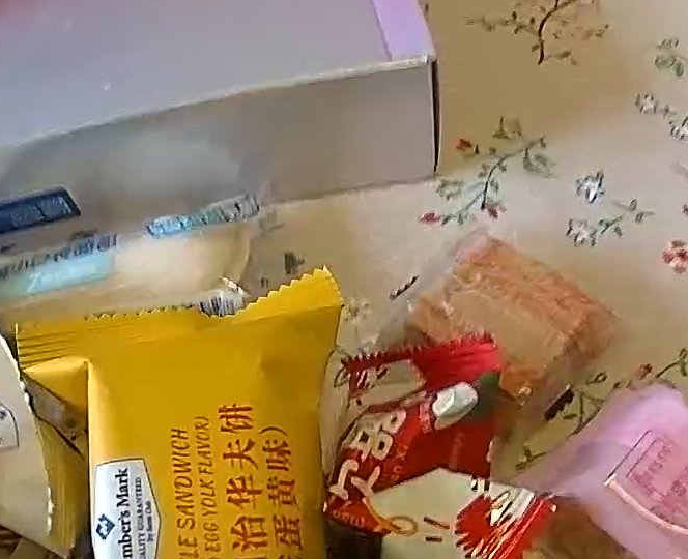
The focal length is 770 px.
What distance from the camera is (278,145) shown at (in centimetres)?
21.8

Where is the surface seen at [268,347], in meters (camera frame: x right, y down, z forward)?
(-0.013, 0.012, 0.134)

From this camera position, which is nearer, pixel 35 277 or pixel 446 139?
pixel 35 277

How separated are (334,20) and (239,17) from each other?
0.128 feet

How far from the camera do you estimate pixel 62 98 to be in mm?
284

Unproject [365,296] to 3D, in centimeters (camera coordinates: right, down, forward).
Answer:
(0.6, 0.5, 21.3)

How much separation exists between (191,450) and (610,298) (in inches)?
5.19

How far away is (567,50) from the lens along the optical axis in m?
0.268

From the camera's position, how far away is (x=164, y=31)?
0.985 feet

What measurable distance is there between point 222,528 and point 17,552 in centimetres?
7.0

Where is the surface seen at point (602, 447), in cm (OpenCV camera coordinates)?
(5.6, 3.4, 15.7)

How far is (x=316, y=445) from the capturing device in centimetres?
12.8

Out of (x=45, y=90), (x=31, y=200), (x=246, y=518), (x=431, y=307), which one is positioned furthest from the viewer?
(x=45, y=90)

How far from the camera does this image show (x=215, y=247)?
0.666ft

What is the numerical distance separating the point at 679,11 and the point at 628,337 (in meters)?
0.159

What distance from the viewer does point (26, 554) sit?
0.157m

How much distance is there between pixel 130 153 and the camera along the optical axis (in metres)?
0.213

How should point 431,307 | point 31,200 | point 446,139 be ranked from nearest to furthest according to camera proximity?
point 431,307 → point 31,200 → point 446,139

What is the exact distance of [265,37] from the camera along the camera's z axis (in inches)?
11.37

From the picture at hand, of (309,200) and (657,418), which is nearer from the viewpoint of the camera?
(657,418)

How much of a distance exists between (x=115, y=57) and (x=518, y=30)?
0.517 feet

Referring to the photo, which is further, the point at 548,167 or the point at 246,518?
the point at 548,167

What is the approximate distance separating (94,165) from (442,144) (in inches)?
4.25
